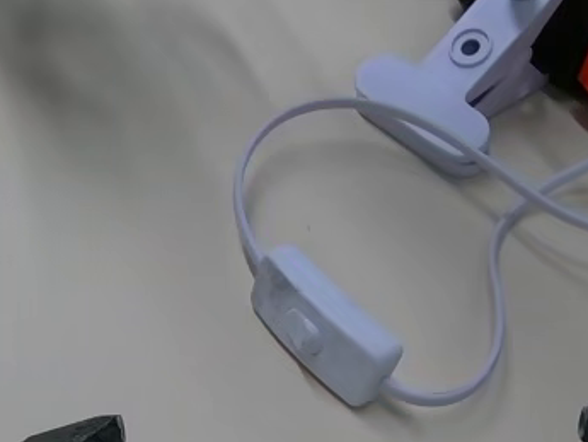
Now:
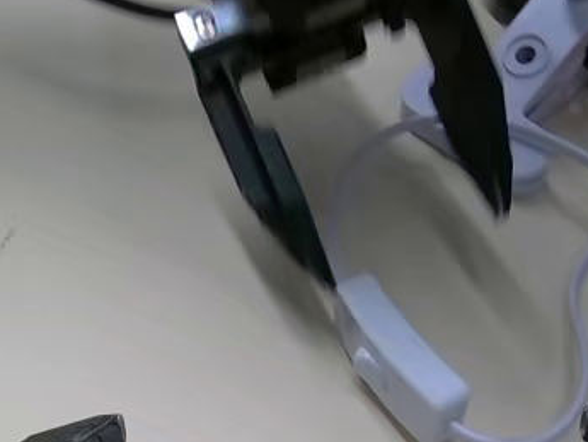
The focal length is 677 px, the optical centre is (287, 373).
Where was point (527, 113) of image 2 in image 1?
[471, 102]
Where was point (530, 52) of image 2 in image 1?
[475, 44]
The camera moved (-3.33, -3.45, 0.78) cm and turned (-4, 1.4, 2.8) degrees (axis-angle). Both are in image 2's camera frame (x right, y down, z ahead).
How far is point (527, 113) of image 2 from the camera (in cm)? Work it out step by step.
Same point in image 1: (471, 102)
Lens distortion: small
Corrected for the turn = (471, 102) rotated by (4, -1.4, -2.8) degrees = (444, 39)
Parallax in x = 444 - 527 = -83 px
Pixels from centre = 444 - 287 = 157 px
Depth = (focal length * move right - pixels from centre * move ahead) / parallax = (677 * (-3.33) - 157 * 0.78) / (-83) = (-2254.41 - 122.46) / (-83) = -2376.87 / (-83) = 28.6 cm
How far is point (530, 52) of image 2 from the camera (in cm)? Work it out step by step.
Same point in image 1: (475, 44)
Lens distortion: small
Corrected for the turn = (475, 44) rotated by (4, -1.4, -2.8) degrees = (446, -23)
Parallax in x = 446 - 530 = -84 px
Pixels from centre = 446 - 287 = 159 px
Depth = (focal length * move right - pixels from centre * move ahead) / parallax = (677 * (-3.33) - 159 * 0.78) / (-84) = (-2254.41 - 124.02) / (-84) = -2378.43 / (-84) = 28.3 cm
